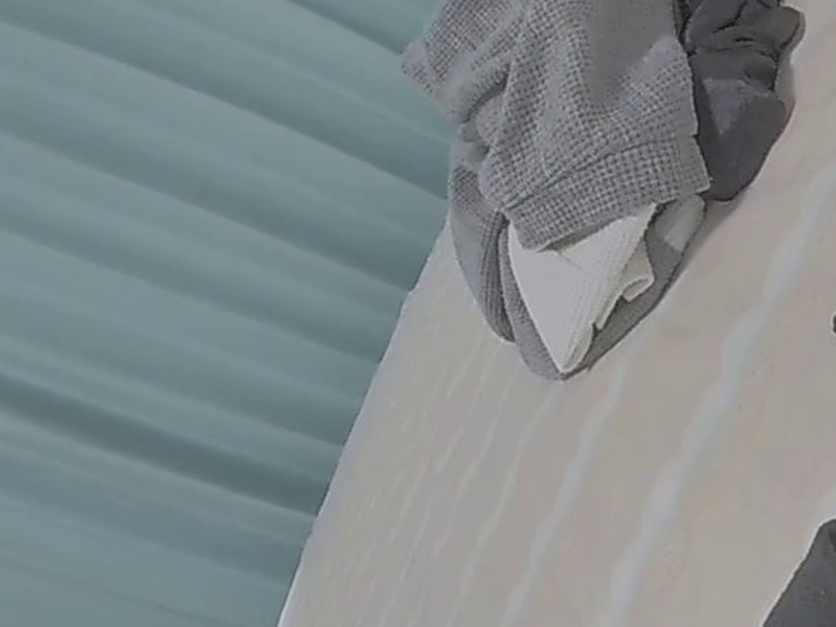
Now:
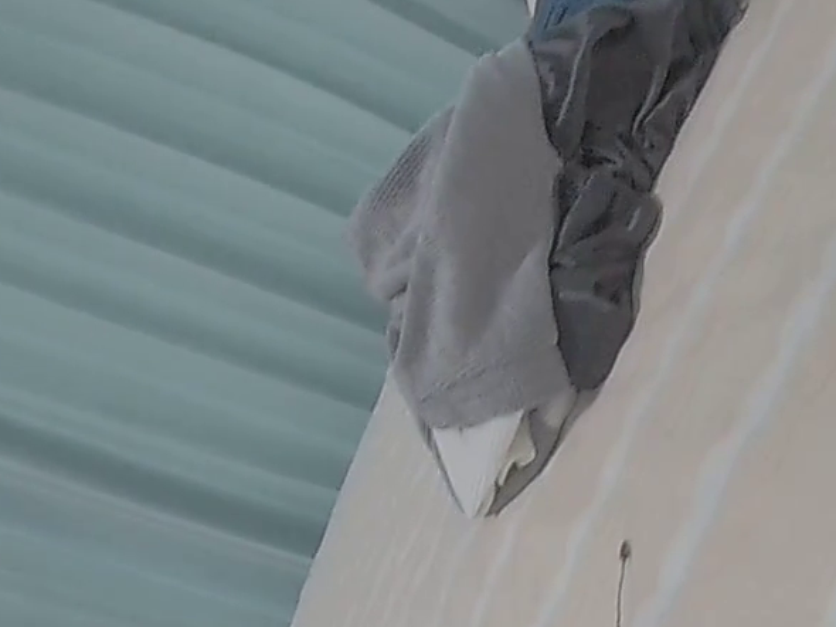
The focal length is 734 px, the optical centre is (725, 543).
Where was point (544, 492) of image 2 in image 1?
[669, 320]
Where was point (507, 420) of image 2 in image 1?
[631, 224]
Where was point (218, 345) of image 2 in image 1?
[218, 292]
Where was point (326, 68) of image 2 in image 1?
[338, 2]
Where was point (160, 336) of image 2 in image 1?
[157, 282]
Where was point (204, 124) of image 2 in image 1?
[209, 58]
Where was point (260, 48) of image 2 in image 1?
out of view
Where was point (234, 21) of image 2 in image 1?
out of view
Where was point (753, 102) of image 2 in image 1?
out of view
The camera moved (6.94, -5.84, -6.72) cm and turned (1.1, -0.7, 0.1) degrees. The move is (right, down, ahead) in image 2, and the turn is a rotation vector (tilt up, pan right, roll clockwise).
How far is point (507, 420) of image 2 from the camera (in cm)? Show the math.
Match in image 1: (631, 224)
Lens distortion: too large to triangulate
Depth by eye ≈ 33.2 cm
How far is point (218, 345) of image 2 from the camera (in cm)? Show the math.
Match in image 1: (218, 292)
Lens distortion: too large to triangulate
Depth by eye ≈ 132.3 cm
